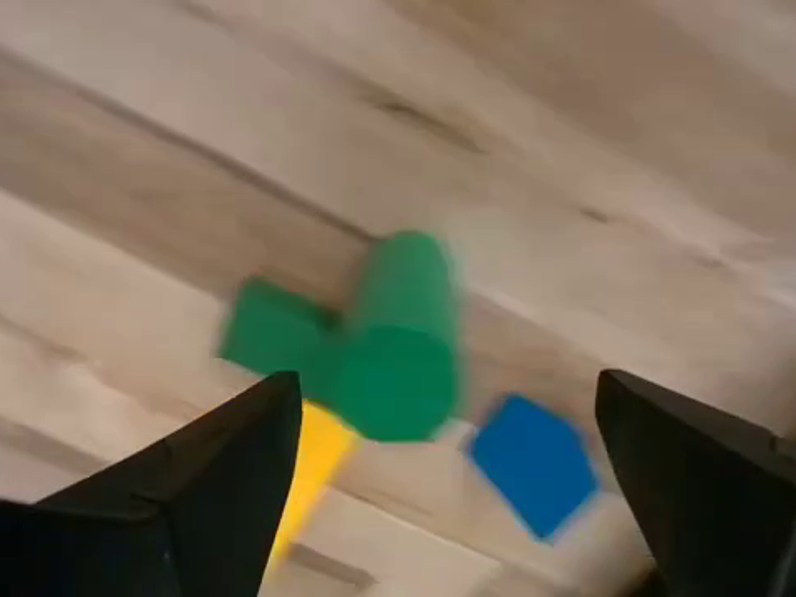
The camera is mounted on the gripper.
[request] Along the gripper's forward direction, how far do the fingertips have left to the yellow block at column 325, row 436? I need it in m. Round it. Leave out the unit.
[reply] 0.06
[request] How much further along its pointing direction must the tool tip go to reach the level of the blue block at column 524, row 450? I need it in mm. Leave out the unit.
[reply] 54
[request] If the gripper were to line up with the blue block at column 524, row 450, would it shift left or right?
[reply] right
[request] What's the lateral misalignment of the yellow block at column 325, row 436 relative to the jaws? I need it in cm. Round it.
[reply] 4 to the left
